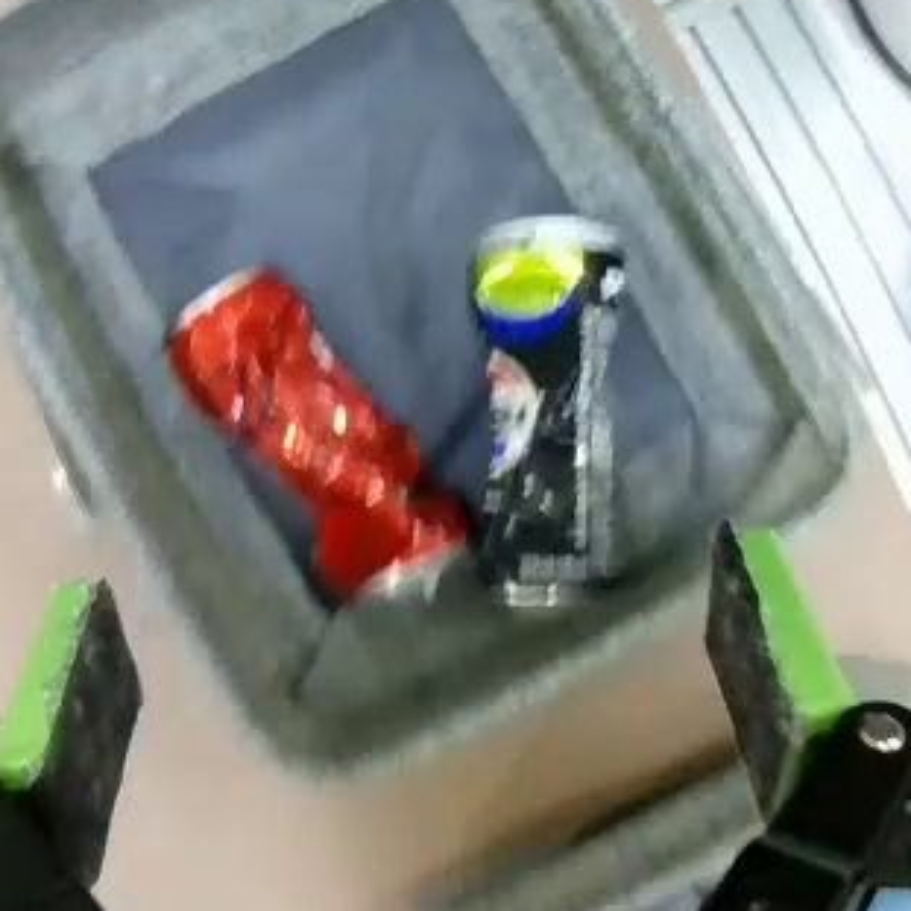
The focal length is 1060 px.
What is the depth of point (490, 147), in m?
0.407
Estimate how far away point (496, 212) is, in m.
0.404
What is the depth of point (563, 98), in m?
0.400
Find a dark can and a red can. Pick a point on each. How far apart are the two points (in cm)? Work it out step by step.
Dark can: at (552, 270), depth ≈ 35.3 cm
Red can: at (259, 370), depth ≈ 35.9 cm
Gap in the image plane ≈ 10.4 cm
Depth gap = 35.9 - 35.3 = 0.6 cm
Straight-line distance = √(gap in the image plane² + depth gap²) = √(10.4² + 0.6²) = 10.4 cm
